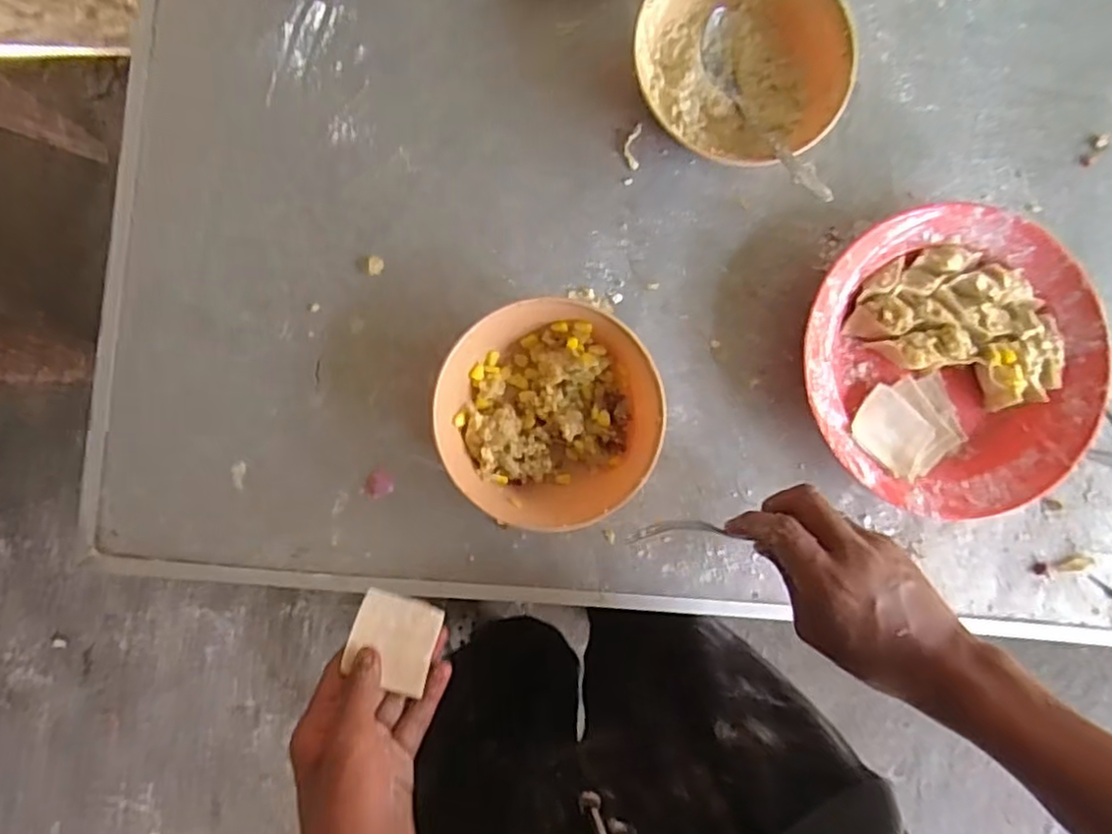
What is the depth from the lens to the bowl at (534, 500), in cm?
46.2
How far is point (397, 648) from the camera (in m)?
0.414
